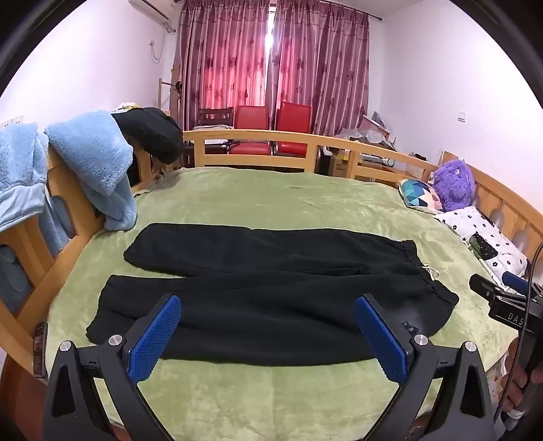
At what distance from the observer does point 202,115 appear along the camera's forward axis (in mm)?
2066

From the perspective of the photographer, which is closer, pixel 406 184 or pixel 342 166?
pixel 406 184

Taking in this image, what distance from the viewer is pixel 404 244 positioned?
2.003 feet

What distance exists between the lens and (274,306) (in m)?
0.40

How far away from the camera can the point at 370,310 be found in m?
0.09

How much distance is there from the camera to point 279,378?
29.0 centimetres

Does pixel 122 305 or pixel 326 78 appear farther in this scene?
pixel 326 78

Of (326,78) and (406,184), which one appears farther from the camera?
(326,78)

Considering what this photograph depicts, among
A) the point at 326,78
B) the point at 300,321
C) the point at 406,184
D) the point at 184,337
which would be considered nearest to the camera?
the point at 184,337

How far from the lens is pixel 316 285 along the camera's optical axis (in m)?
0.42

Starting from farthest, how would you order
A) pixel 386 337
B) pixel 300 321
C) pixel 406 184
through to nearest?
1. pixel 406 184
2. pixel 300 321
3. pixel 386 337

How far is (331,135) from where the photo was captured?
2.35 metres

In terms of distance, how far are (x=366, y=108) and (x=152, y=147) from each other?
256.7 cm

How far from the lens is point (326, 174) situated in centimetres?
203.5

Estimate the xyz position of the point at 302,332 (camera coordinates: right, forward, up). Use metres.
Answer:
(0.060, 0.353, -0.179)

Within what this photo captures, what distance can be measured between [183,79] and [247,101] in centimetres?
88.5

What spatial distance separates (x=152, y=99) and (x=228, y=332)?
2328 mm

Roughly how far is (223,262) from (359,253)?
366 millimetres

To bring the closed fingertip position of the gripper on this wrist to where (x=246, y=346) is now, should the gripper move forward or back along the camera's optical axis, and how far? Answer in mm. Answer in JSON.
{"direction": "forward", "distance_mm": 199}

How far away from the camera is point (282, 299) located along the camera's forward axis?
0.41 meters

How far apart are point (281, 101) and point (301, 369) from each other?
2448 mm

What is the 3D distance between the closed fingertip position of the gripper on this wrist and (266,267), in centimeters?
36.8

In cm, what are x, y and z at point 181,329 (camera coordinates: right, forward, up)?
(-16.7, 33.9, -17.6)

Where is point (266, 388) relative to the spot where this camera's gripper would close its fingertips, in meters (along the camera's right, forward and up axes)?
(-0.005, 0.142, -0.214)

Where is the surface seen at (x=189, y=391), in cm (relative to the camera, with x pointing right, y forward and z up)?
(-12.9, 24.8, -25.2)

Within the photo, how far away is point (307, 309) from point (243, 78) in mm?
2517

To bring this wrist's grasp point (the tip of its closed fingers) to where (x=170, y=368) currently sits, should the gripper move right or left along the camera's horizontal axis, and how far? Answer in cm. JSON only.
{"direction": "left", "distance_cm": 17.1}
